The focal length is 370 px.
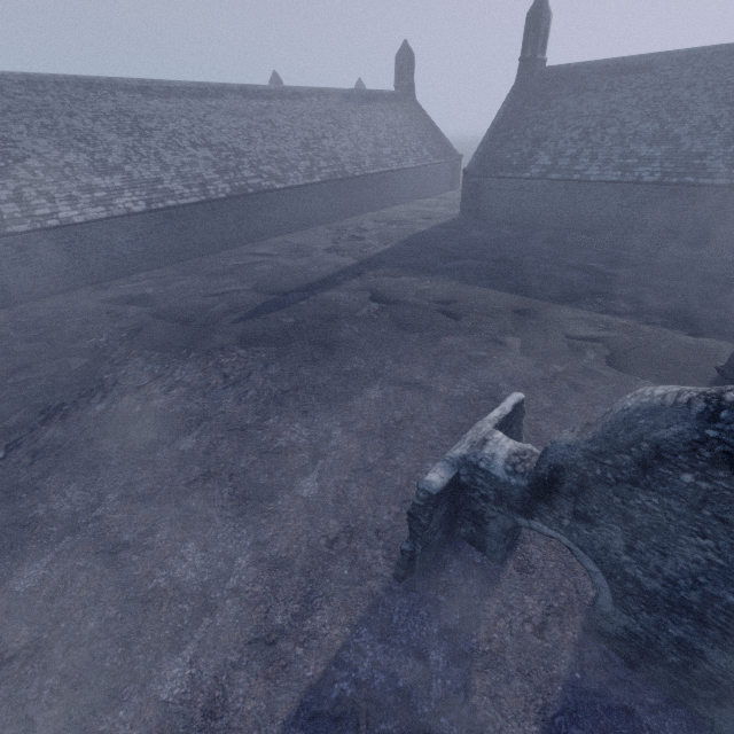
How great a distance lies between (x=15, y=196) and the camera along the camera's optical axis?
53.8 feet

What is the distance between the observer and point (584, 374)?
1020 centimetres

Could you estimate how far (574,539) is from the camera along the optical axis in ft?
15.1

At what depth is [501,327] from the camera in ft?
41.8

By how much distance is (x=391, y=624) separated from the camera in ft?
17.3

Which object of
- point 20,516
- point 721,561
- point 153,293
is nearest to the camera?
point 721,561

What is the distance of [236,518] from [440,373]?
254 inches

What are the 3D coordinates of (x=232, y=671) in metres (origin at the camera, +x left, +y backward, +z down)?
(1.79, -4.88, 4.05)

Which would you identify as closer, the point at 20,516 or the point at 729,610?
the point at 729,610

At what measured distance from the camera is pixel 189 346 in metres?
12.5

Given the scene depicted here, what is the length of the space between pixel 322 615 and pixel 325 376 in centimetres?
625

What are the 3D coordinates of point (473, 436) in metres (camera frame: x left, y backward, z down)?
(-1.69, -5.84, 1.10)

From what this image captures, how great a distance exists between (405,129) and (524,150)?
614 inches

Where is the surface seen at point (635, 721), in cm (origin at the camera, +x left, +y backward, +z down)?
(-316, -432, 417)

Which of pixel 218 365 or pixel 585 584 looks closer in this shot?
pixel 585 584

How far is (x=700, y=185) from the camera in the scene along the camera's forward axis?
19016 millimetres

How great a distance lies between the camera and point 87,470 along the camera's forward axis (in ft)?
26.2

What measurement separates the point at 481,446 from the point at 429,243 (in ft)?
62.3

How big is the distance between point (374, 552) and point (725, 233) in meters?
25.0

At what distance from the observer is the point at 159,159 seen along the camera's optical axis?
20.8m

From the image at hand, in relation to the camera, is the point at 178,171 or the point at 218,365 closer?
the point at 218,365

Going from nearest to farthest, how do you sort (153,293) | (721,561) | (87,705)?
1. (721,561)
2. (87,705)
3. (153,293)

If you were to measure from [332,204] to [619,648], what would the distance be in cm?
2942
